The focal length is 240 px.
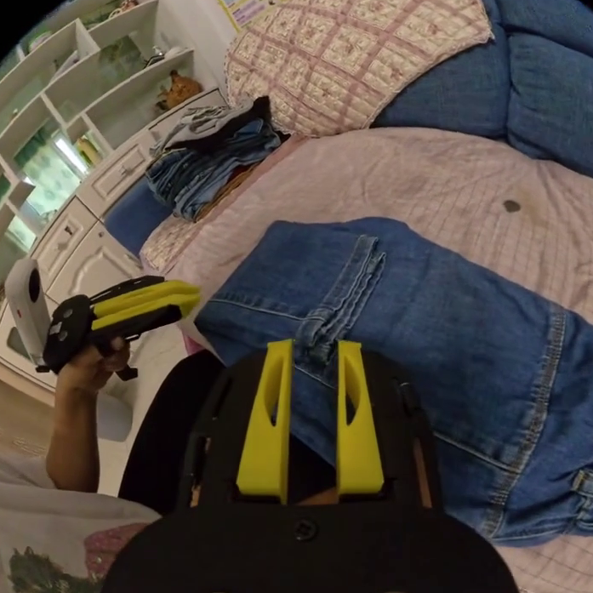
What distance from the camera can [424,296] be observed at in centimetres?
33.3

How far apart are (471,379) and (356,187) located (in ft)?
2.02

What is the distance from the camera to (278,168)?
41.58 inches

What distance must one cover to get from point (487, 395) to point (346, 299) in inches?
10.39

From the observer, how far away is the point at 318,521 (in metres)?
0.04

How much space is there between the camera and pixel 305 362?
1.201ft

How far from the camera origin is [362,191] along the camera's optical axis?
2.123 ft

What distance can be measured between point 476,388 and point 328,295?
283 mm

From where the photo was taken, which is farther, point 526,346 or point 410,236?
point 410,236

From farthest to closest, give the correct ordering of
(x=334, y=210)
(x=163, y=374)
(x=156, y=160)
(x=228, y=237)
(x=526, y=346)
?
(x=163, y=374) → (x=156, y=160) → (x=228, y=237) → (x=334, y=210) → (x=526, y=346)

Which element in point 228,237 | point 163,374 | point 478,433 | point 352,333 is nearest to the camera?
point 478,433

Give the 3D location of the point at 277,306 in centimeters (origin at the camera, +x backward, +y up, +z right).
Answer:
(-47.0, -1.9, -3.7)

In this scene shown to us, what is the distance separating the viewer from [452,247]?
40.5cm

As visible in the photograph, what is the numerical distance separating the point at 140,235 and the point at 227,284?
4.347 ft

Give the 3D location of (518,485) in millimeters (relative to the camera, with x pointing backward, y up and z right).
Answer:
(-117, -176, 222)

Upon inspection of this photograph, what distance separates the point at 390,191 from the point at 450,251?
12.91 inches

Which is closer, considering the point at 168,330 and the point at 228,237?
the point at 228,237

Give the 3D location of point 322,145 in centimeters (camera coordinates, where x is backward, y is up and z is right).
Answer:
(-100.8, 69.8, 9.7)

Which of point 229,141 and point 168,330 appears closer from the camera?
point 229,141

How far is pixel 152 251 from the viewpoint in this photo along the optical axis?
1284 mm

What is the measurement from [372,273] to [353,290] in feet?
0.15

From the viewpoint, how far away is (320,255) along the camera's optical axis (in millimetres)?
503

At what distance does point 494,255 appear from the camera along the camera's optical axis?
352mm
